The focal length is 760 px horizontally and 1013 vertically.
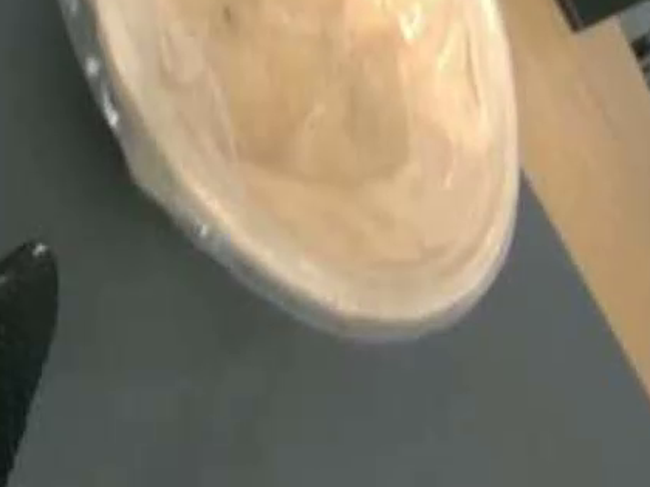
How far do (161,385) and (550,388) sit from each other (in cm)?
27.8

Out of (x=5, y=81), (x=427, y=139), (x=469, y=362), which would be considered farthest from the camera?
(x=469, y=362)

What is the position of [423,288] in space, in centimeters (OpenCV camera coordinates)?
(3.1, 1.0, 24.4)

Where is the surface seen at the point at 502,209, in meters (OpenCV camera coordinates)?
(0.069, -0.010, 0.296)

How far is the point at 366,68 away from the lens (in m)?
0.291

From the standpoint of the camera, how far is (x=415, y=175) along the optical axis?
290 millimetres

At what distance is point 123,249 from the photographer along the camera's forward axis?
0.227m

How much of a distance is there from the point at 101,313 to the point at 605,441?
373 millimetres

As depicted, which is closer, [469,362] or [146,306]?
[146,306]

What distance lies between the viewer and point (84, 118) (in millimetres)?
222

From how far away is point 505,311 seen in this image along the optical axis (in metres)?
0.417

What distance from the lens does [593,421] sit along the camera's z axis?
1.585 feet

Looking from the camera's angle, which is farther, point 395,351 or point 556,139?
point 556,139

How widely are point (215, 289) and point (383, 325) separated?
0.063m

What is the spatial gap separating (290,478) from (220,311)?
2.02 inches

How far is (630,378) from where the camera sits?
0.548m

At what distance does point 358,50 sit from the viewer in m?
0.289

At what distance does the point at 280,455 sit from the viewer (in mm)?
265

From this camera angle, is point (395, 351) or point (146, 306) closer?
point (146, 306)

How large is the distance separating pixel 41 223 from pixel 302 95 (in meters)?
0.106

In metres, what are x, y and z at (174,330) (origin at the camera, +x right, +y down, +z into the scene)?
(-0.047, 0.020, 0.237)

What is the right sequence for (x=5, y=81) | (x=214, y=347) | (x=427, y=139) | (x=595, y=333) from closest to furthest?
(x=5, y=81) → (x=214, y=347) → (x=427, y=139) → (x=595, y=333)

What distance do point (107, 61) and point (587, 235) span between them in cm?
43.4
